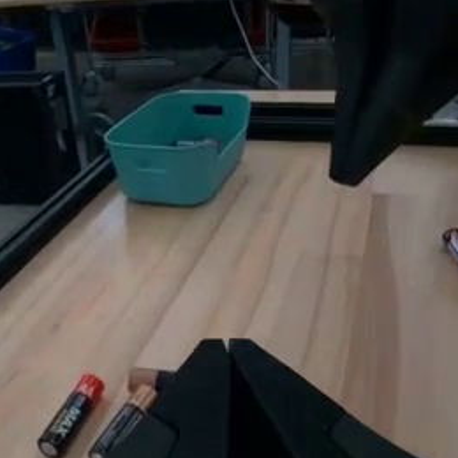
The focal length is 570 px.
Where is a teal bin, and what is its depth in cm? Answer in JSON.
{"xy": [187, 173], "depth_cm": 48.2}
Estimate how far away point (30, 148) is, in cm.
243.8
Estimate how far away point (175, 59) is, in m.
3.358
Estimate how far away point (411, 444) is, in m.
0.269
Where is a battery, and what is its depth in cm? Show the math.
Position in the image: (66, 425)
Edges: (44, 455), (98, 379)
Apparent size = sqrt((98 - 44)^2 + (455 - 379)^2) = 93 px
Actual size: about 4.9 cm
Distance = focal length * actual size / apparent size = 570 * 4.9 / 93 = 30.0 cm
